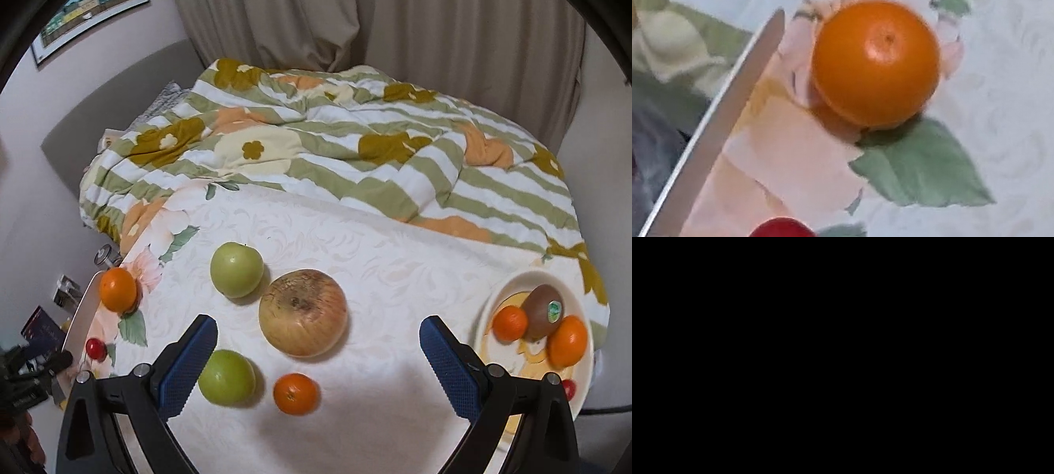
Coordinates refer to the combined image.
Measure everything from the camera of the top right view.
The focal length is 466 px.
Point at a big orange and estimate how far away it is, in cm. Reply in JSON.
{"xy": [876, 61], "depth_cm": 18.9}
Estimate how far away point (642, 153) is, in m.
0.62
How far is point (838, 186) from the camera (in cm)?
20.9
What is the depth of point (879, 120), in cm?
20.2
